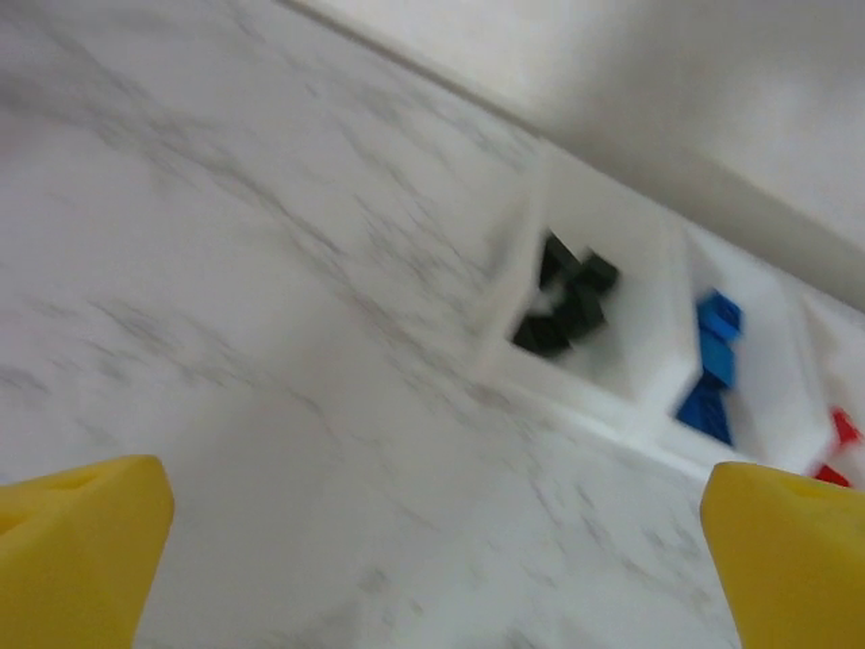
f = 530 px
Along the tool axis, the black legos at pixel (568, 304) sits beyond the tool tip by 28 cm.
Seen from the wrist camera, the black legos at pixel (568, 304) is offset from the fingertips by 10 cm right.
